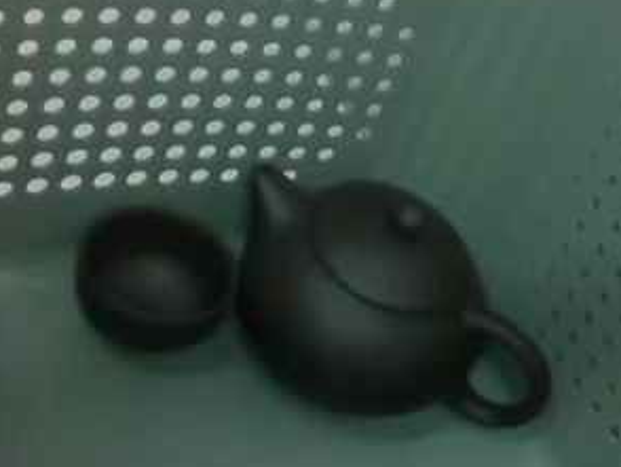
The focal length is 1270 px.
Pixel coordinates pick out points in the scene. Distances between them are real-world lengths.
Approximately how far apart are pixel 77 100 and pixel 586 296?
16.9cm

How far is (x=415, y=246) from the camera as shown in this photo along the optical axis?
405mm

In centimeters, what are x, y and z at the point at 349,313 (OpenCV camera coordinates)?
(1.2, 2.5, 39.0)

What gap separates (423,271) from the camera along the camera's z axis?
40.1cm

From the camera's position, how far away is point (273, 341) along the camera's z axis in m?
0.400

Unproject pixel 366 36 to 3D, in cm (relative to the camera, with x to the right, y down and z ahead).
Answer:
(1.8, -6.2, 40.5)

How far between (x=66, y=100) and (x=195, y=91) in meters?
0.039

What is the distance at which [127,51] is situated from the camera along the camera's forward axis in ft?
1.228

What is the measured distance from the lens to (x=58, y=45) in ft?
1.189

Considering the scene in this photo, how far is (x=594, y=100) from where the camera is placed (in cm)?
39.3

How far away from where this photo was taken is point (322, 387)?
39.8cm

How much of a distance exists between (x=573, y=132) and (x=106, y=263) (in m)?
0.154

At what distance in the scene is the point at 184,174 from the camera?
0.419 meters

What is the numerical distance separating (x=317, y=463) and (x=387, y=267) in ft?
0.211

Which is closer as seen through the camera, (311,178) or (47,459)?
(47,459)

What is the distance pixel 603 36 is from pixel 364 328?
11.5 centimetres

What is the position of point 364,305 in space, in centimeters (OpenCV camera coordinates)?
(1.6, 2.2, 39.1)

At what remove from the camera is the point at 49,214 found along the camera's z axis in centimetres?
40.8

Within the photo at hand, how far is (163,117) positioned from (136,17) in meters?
0.041

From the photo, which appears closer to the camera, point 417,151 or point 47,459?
point 47,459
